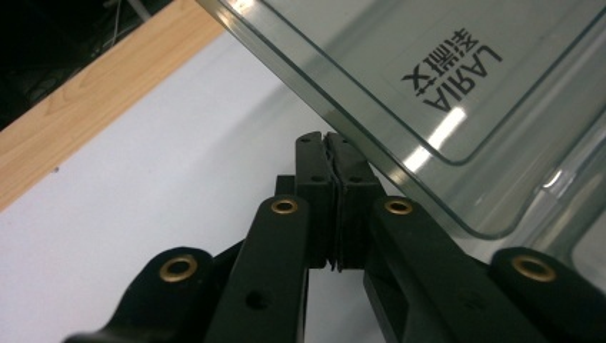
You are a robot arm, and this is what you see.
Prompt: Estimate depth: point (x=102, y=200). Give it in mm. Tell me briefly.
Response: The depth of point (x=102, y=200) is 143 millimeters.

Prompt: What's the z-distance of point (x=40, y=263) from the camera, in mm? Tell me briefly.
Response: From the viewpoint of this photo, point (x=40, y=263) is 135 millimeters away.

Prompt: Which is nearer in depth, point (x=403, y=253) or point (x=102, y=182)? Tell me briefly.
Response: Of point (x=403, y=253) and point (x=102, y=182), the shallower in depth is point (x=403, y=253).

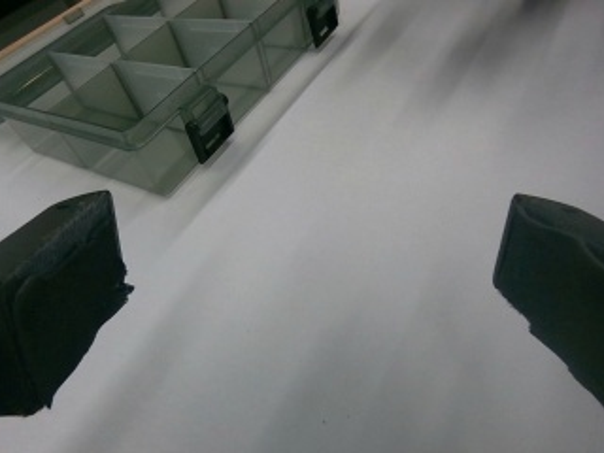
Prompt: Estimate depth: point (x=42, y=395). Give it in mm. Tell me briefly.
Response: The depth of point (x=42, y=395) is 65 millimeters.

Prompt: What's the z-distance of point (x=112, y=229) from the camera, in mm? Tell me briefly.
Response: From the viewpoint of this photo, point (x=112, y=229) is 86 millimeters away.

Prompt: Which is nearer in depth, point (x=318, y=378) or point (x=489, y=129)? Tell me briefly.
Response: Of point (x=318, y=378) and point (x=489, y=129), the shallower in depth is point (x=318, y=378).

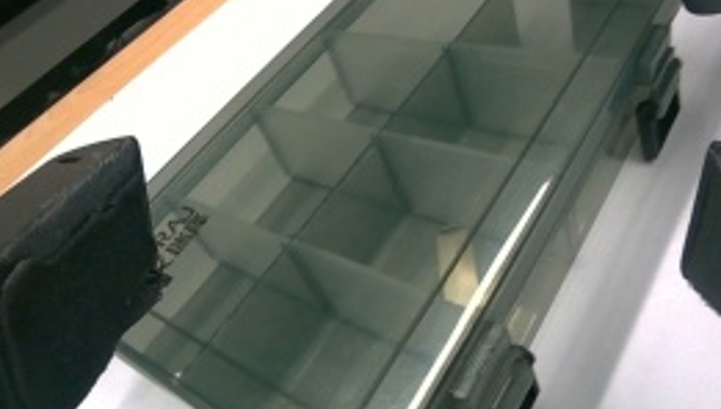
Prompt: Estimate depth: point (x=62, y=305). Give it in mm. Tell me briefly.
Response: The depth of point (x=62, y=305) is 75 millimeters.

Prompt: What's the z-distance of point (x=158, y=48) from the camera, in mm? Tell me briefly.
Response: From the viewpoint of this photo, point (x=158, y=48) is 451 millimeters away.

Prompt: Which is nearer in depth, point (x=473, y=95) or point (x=639, y=9)? Tell me briefly.
Response: Of point (x=473, y=95) and point (x=639, y=9), the shallower in depth is point (x=639, y=9).

